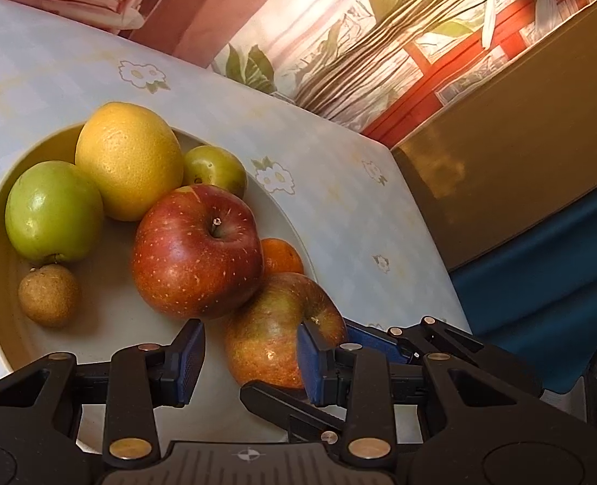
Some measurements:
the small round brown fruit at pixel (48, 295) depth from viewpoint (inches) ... 5
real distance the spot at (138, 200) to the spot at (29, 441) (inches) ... 5
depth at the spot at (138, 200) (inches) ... 7
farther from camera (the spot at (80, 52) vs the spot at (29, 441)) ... spot at (80, 52)
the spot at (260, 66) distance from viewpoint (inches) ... 20
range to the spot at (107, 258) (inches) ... 7
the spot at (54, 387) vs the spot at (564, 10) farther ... spot at (564, 10)
